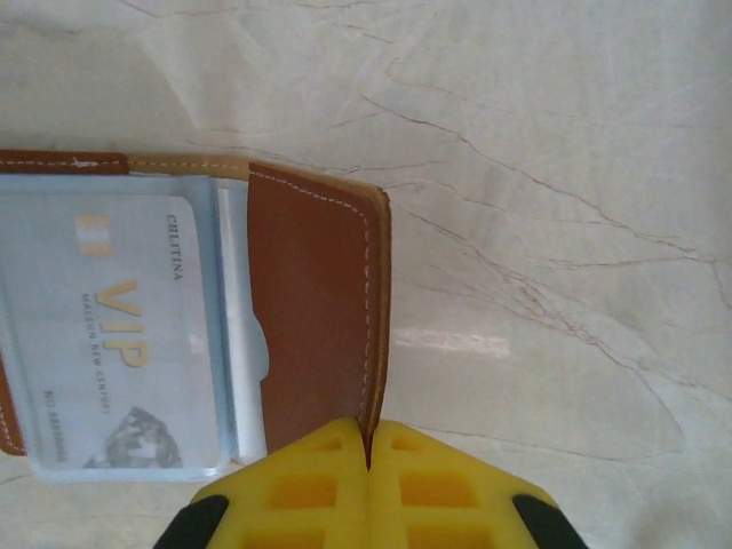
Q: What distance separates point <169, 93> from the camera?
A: Measured from the camera, point <169, 93> is 12.2 centimetres away.
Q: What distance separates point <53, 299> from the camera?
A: Measured from the camera, point <53, 299> is 13.0 centimetres away.
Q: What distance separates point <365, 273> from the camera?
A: Measured from the camera, point <365, 273> is 11.0 centimetres away.
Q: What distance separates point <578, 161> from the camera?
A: Measured from the camera, point <578, 161> is 11.7 centimetres away.
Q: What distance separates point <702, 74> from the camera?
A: Measured from the camera, point <702, 74> is 10.8 centimetres away.
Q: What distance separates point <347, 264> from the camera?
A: Measured from the camera, point <347, 264> is 11.3 centimetres away.
